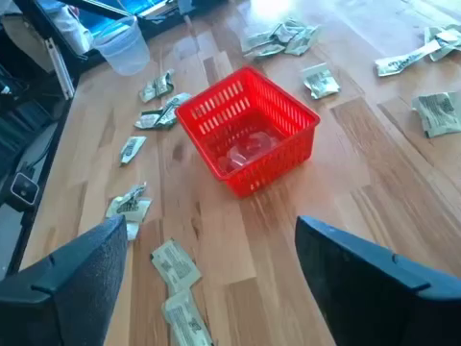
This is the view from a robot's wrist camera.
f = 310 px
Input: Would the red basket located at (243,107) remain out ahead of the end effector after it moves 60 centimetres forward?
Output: No
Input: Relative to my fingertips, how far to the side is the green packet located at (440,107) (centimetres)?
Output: From here, 23.3 centimetres to the right.
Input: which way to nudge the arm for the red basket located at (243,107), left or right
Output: Right, judging by the image.
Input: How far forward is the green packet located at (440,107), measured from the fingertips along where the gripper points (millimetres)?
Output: 205 millimetres along the approach axis.
